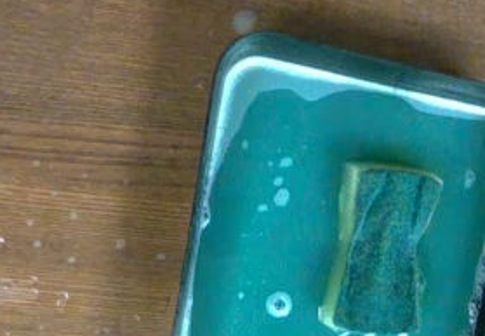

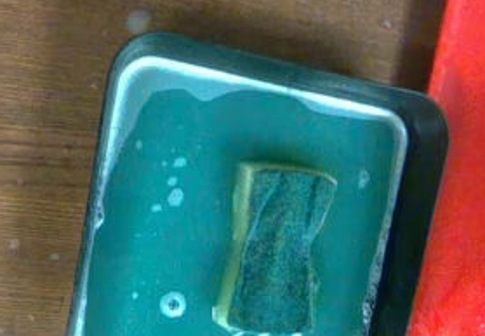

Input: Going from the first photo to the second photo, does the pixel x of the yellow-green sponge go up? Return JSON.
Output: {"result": "no"}
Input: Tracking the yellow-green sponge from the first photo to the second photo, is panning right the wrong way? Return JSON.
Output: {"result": "yes"}
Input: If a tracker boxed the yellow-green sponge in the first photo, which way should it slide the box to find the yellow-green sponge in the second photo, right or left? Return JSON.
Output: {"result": "left"}
